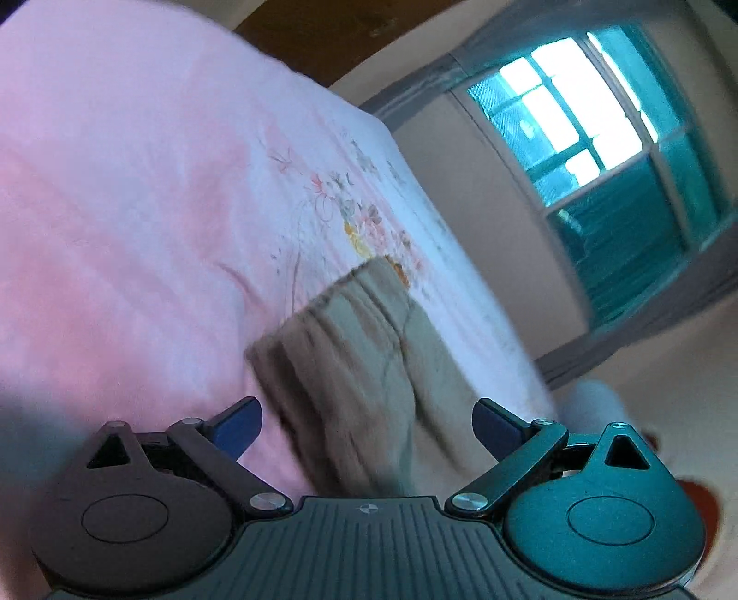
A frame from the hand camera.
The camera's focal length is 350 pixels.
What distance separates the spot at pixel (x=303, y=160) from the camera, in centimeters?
Roughly 25.6 cm.
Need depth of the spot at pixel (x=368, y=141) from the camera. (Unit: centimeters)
About 60.1 cm.
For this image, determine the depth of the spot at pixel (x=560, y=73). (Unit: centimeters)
It's about 127.7 cm away.
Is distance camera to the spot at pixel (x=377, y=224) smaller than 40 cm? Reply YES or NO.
YES
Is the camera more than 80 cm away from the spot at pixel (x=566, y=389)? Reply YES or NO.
YES
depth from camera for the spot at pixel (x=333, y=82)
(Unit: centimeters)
Roughly 143.6 cm from the viewpoint.
